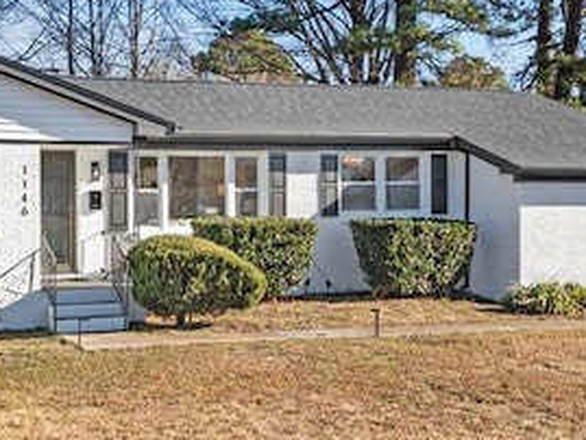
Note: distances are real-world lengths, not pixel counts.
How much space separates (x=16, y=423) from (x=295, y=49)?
23194 millimetres

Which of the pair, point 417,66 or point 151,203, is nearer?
point 151,203

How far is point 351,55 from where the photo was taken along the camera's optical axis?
90.5 feet

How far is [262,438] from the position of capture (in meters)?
7.10

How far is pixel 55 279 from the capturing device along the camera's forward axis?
13023 mm

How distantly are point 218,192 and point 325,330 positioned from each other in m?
3.86

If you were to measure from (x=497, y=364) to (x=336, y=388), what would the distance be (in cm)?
238

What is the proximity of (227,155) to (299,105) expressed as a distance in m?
2.70

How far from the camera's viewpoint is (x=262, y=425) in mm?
7494

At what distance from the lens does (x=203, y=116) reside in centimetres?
1554

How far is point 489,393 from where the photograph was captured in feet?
29.5

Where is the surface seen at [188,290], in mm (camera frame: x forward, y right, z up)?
(11908, -1465, -986)

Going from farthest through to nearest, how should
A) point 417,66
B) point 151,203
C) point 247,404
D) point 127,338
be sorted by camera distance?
point 417,66
point 151,203
point 127,338
point 247,404

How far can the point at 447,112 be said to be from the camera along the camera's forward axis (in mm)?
18409

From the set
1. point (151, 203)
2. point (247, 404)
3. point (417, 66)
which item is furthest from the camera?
point (417, 66)

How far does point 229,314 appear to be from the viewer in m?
13.4

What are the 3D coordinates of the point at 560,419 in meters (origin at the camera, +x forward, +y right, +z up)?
(8.12, 2.39, -1.80)

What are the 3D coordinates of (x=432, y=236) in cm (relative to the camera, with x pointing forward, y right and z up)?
(1542, 240, -28)

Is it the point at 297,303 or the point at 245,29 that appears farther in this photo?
the point at 245,29

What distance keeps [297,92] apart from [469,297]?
5494mm

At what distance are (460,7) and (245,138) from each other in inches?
555

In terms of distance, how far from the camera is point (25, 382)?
8.89m

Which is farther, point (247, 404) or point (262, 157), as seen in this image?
point (262, 157)
